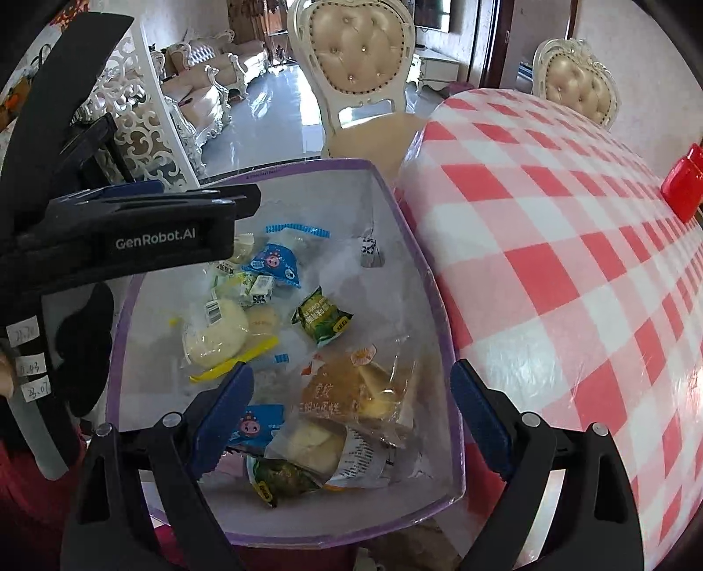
- If you stretched a string from the red-and-white checked cloth located at (571, 246) straight to the small green foil packet located at (323, 319), how long would it be? Report lengths in cm. No need to be exact. Just the number.
= 26
- Distance from the spot at (457, 424) to the spot at (223, 366)? Report lengths in cm. No need to be exact. Just the number.
= 19
- Could you tell me how far apart the spot at (275, 312) and the spot at (345, 204) really are? Report lengths in cm. No need to be exact. Just the number.
= 15
- How far do you reckon the spot at (202, 413) is from the spot at (225, 96)? Report lengths in cm. No need to be exact. Just the number.
= 271
- Please tell me the depth of the red-and-white checked cloth located at (571, 246) as seen from the camera. Report lengths in cm. No need to be exact. Just the number.
= 19
- The small green foil packet located at (323, 319) is how far from the camera? Report lengths in cm. No need to be exact. Just the number.
= 27
- How far is the spot at (457, 424) from me, looking through this camera? Report lengths in cm. No need to be exact. Just the number.
= 13
- What's the camera depth reading for the spot at (278, 417)? Report lengths in cm. No need to be exact. Just the number.
= 21
